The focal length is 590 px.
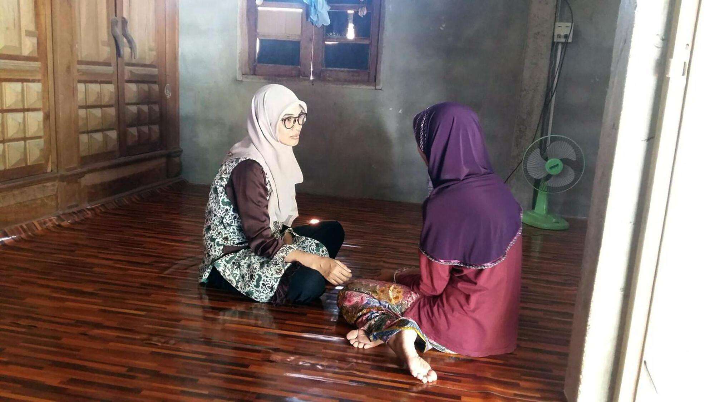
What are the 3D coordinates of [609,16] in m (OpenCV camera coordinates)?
(2.06, -1.51, 4.85)

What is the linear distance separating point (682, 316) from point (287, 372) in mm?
1254

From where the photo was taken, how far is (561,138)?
179 inches

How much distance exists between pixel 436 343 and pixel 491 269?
1.20 feet

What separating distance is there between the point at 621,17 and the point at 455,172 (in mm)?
710

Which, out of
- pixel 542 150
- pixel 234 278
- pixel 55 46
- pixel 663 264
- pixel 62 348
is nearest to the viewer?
pixel 663 264

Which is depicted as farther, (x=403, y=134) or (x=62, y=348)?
(x=403, y=134)

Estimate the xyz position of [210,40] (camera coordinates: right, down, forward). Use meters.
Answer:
(-1.35, -1.48, 5.45)

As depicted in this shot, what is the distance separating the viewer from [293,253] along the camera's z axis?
102 inches

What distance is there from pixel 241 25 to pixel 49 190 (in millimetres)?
2312

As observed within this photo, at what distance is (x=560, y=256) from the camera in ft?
12.7

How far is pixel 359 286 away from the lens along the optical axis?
2461mm

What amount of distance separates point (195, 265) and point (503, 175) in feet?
9.78

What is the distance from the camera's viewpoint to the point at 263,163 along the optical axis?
2.61 meters

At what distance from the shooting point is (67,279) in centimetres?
292

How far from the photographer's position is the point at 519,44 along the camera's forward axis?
196 inches

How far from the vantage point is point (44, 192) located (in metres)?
3.89

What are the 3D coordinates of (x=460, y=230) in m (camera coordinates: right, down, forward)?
(0.36, 0.10, 2.07)

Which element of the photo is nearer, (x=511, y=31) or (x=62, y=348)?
(x=62, y=348)

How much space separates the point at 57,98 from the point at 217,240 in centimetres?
206

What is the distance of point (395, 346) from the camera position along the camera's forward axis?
212 centimetres

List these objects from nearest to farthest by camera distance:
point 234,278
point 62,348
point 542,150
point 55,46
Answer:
point 62,348, point 234,278, point 55,46, point 542,150

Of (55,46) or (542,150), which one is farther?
(542,150)
